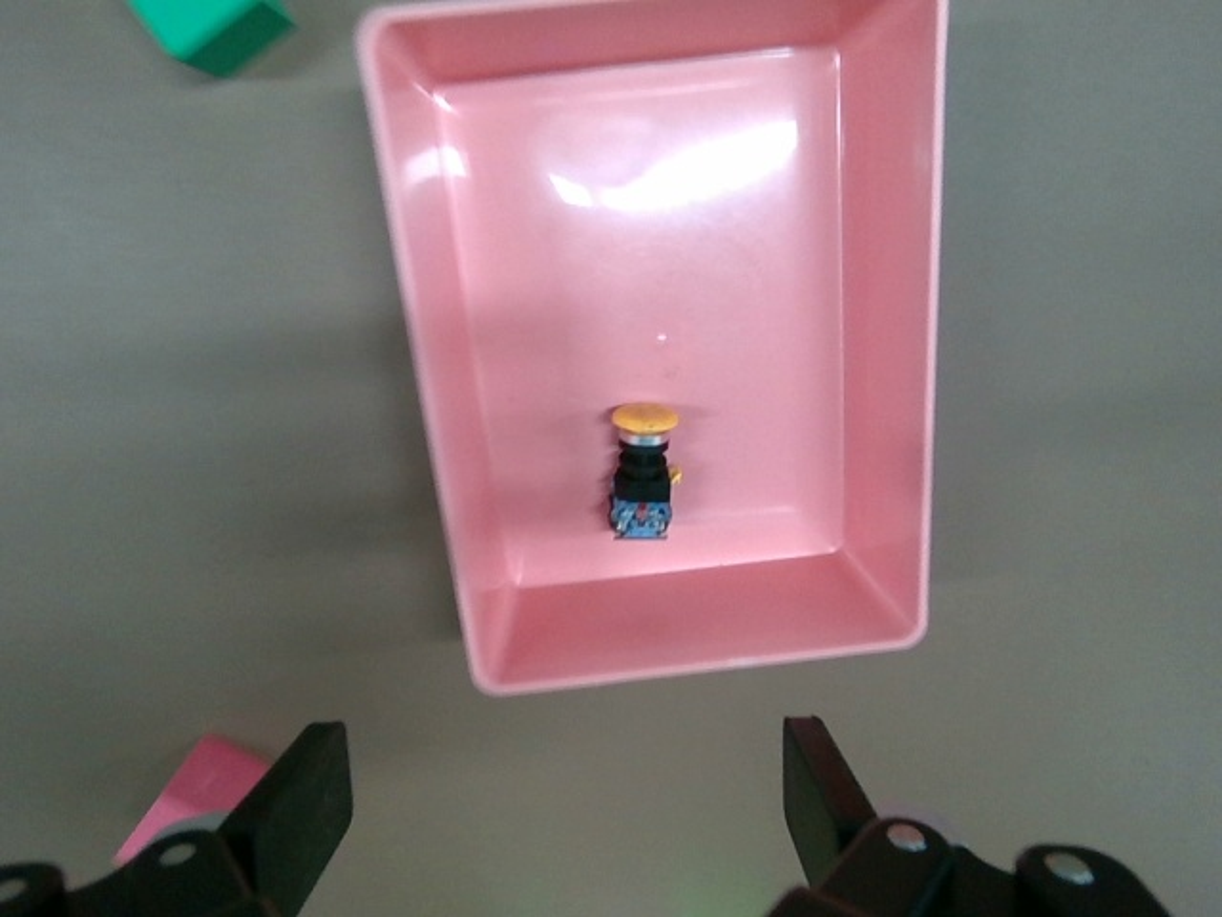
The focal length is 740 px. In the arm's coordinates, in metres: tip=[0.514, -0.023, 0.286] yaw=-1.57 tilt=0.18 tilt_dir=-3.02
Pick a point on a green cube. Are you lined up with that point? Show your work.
Green cube: at (214, 37)
Where the gripper would land: (580, 414)
Gap right in the image ≈ -0.166 m
Gap up in the image ≈ 0.196 m
Image right, in the arm's axes = (cos(yaw), sin(yaw)) = (cos(-1.57), sin(-1.57)) = (0.001, -1.000)
Image up, in the arm's axes = (-sin(yaw), cos(yaw)) = (1.000, 0.001)
Move = gap right · image right + gap up · image up = -0.166 · (0.001, -1.000) + 0.196 · (1.000, 0.001) = (0.196, 0.166) m
Goal = tip + move = (0.514, -0.023) + (0.196, 0.166) = (0.710, 0.143) m
Distance to move = √(0.196² + 0.166²) = 0.257 m
Lined up (within 0.02 m)? 0.257 ≥ 0.02, so no
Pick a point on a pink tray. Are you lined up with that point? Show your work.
Pink tray: at (669, 201)
Where the gripper would land: (580, 414)
Gap right in the image ≈ 0.052 m
Gap up in the image ≈ 0.122 m
Image right, in the arm's axes = (cos(yaw), sin(yaw)) = (cos(-1.57), sin(-1.57)) = (0.001, -1.000)
Image up, in the arm's axes = (-sin(yaw), cos(yaw)) = (1.000, 0.001)
Move = gap right · image right + gap up · image up = 0.052 · (0.001, -1.000) + 0.122 · (1.000, 0.001) = (0.122, -0.052) m
Goal = tip + move = (0.514, -0.023) + (0.122, -0.052) = (0.636, -0.075) m
Distance to move = √(0.122² + (-0.052)²) = 0.133 m
Lined up (within 0.02 m)? 0.133 ≥ 0.02, so no
